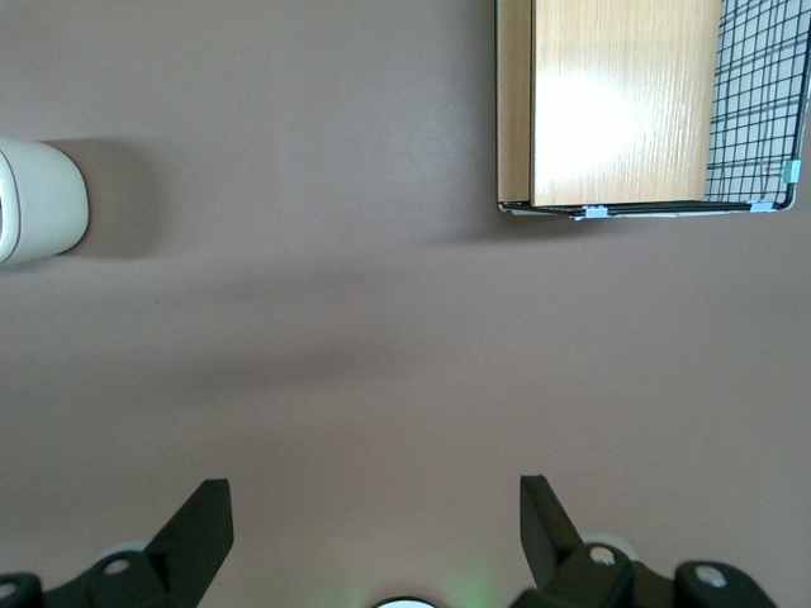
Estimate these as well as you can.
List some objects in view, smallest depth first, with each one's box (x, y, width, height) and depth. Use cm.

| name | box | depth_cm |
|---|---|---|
| black wire basket | [501, 0, 310, 219] | 38.0 |
| light wooden box | [495, 0, 316, 218] | 42.0 |
| white cup | [0, 137, 89, 128] | 48.4 |

